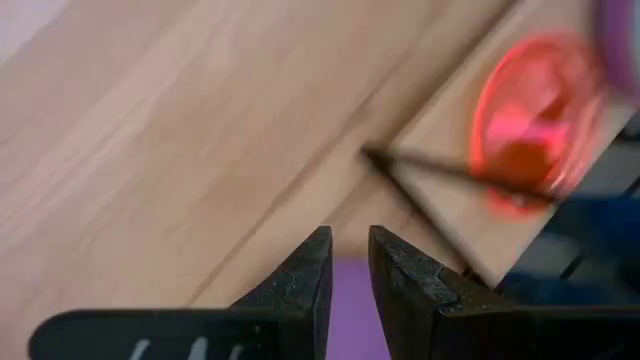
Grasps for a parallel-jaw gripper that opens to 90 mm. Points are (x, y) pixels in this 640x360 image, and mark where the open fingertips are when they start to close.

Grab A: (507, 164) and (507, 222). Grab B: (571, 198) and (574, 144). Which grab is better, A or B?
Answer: A

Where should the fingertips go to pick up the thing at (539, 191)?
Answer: [[506, 231], [517, 159]]

